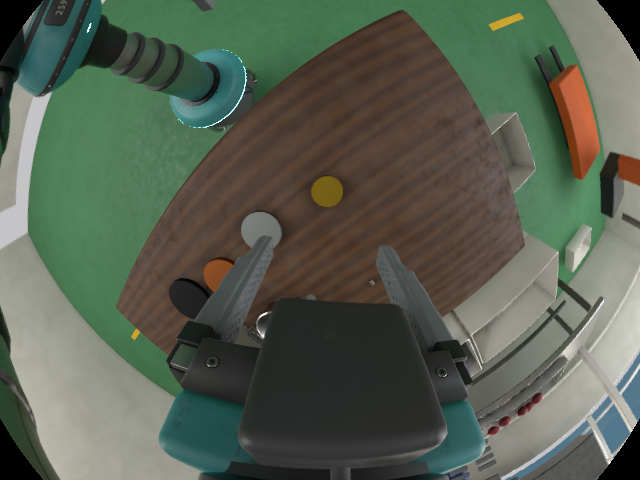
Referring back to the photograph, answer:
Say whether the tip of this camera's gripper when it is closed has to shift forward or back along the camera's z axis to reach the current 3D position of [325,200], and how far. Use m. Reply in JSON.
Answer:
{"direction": "forward", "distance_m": 0.223}

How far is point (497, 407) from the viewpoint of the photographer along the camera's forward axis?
2.829 feet

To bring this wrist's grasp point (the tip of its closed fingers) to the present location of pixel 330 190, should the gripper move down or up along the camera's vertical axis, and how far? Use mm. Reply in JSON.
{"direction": "up", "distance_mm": 96}

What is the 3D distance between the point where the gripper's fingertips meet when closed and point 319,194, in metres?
0.236

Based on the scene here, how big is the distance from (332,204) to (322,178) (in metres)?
0.051

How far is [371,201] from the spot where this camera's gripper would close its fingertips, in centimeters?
26.9

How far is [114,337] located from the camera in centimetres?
183.1

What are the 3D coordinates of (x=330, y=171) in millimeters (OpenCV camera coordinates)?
(19, -123, 384)

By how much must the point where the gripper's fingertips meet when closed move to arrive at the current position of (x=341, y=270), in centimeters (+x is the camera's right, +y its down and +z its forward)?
(4.1, 5.7, 29.6)

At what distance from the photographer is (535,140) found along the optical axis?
1023 mm

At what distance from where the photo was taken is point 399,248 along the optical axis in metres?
0.447

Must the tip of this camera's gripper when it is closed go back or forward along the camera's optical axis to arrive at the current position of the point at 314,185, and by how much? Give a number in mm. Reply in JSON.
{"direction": "forward", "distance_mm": 212}

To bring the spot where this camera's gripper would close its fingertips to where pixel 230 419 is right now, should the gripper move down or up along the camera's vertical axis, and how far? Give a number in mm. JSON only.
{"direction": "down", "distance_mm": 33}

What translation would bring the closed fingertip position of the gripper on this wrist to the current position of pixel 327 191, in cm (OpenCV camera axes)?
(0.9, -9.4, 21.7)

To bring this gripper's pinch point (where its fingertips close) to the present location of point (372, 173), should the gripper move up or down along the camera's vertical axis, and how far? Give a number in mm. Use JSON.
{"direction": "up", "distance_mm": 131}

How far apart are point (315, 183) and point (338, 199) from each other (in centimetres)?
5.0

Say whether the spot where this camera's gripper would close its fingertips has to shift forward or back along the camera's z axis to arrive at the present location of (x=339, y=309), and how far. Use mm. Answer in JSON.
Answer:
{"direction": "back", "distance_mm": 122}

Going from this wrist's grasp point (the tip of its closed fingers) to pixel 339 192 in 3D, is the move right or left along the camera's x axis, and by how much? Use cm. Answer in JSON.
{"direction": "right", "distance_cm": 3.0}

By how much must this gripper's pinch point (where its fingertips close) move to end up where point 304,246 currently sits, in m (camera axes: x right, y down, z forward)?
(-0.036, 0.005, 0.273)

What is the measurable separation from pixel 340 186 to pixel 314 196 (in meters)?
0.050
